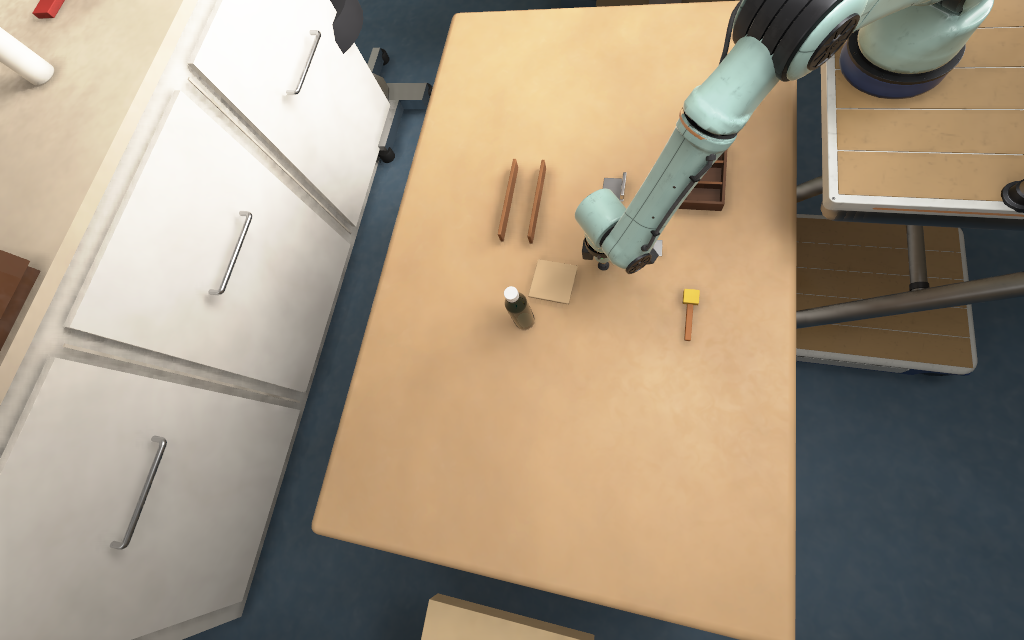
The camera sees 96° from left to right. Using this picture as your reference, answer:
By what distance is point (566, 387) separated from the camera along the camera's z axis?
0.93 m

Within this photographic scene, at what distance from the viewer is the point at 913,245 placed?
1130 millimetres

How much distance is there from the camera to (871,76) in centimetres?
79.2

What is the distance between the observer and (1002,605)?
130.9 cm

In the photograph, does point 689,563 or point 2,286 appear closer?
point 689,563

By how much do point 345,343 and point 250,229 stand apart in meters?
0.62

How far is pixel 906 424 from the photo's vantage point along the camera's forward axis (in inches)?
58.67

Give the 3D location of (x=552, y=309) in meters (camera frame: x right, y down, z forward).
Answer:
(0.086, -0.022, 0.987)

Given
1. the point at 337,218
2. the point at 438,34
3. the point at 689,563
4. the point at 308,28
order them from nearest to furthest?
the point at 689,563 → the point at 308,28 → the point at 337,218 → the point at 438,34

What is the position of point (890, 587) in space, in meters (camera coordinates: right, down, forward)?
(1.117, 0.789, 1.368)

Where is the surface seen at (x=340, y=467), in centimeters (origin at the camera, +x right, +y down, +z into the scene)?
(-35.7, 30.7, 96.5)

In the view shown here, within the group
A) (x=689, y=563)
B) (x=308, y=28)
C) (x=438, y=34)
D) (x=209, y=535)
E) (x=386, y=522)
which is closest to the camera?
(x=689, y=563)

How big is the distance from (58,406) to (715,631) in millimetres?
1411

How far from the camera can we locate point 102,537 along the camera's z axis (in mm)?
1158

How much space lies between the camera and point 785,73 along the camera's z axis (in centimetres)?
51.3

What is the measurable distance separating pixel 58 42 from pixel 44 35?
7.4cm

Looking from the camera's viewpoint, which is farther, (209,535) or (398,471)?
(209,535)

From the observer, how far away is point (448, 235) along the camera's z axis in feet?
3.59

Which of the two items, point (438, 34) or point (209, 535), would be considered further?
point (438, 34)

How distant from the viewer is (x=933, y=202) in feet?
2.44

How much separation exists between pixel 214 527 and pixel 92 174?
108.9 cm

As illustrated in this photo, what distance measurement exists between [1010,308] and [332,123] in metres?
2.50

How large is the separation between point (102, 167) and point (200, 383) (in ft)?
2.11
